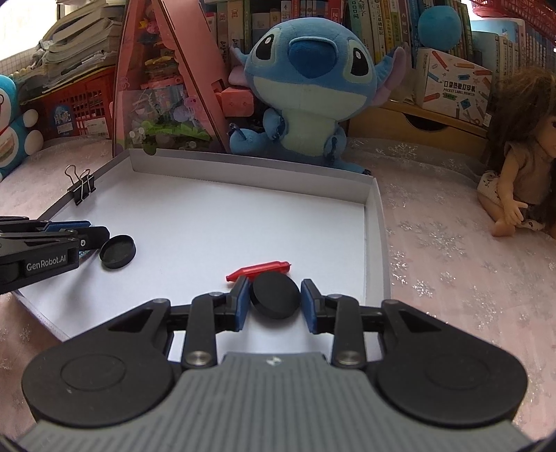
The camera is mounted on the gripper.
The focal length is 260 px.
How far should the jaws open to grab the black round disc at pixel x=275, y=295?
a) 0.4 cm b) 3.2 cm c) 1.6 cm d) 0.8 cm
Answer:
b
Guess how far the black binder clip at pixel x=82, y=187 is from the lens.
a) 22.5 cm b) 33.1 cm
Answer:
a
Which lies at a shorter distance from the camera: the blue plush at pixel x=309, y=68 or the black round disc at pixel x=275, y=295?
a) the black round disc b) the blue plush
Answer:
a
